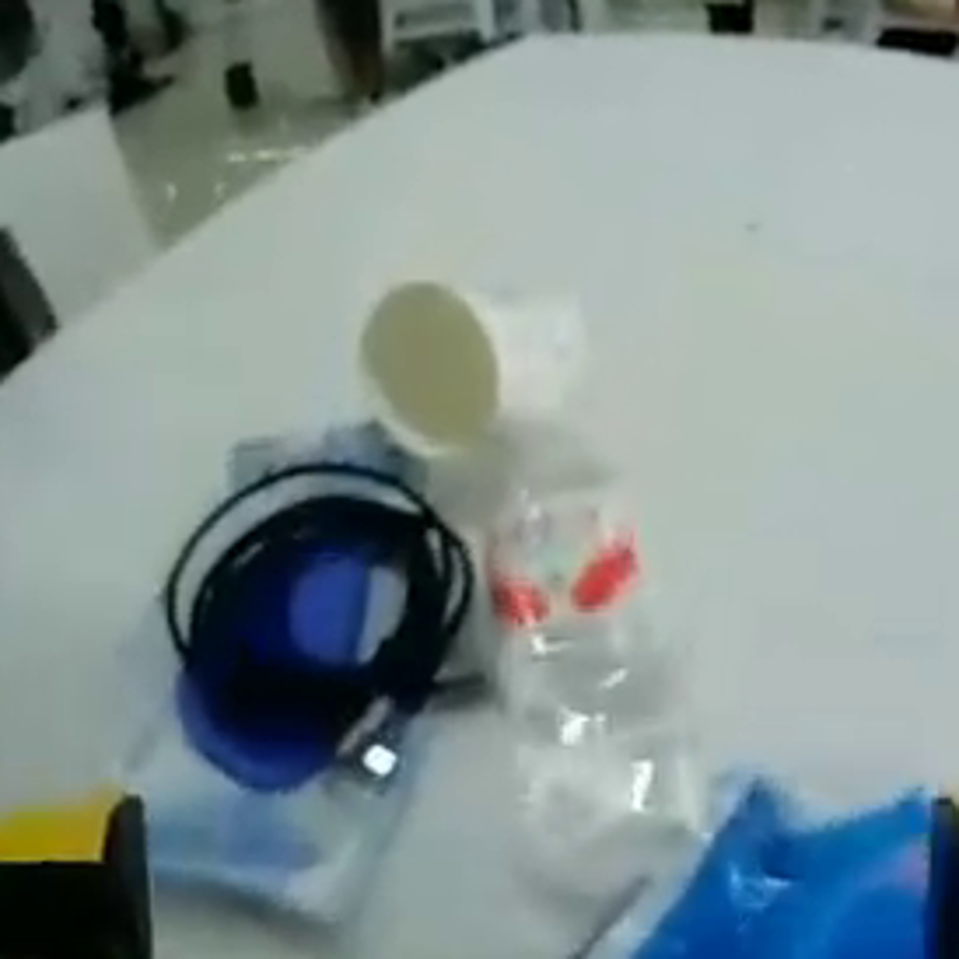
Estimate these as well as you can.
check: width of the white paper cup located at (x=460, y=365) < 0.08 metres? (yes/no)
Yes.

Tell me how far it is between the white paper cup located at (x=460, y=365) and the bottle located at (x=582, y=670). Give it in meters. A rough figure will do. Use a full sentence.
The direct distance between the white paper cup located at (x=460, y=365) and the bottle located at (x=582, y=670) works out to 0.13 metres.

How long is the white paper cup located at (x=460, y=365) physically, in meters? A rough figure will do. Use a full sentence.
Lengthwise, the white paper cup located at (x=460, y=365) comes in at around 0.09 metres.

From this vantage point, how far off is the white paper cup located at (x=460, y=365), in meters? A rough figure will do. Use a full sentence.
The camera sees the white paper cup located at (x=460, y=365) at a depth of 0.27 metres.

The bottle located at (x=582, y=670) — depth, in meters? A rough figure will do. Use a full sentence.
The range from the camera to the bottle located at (x=582, y=670) is 0.20 metres.

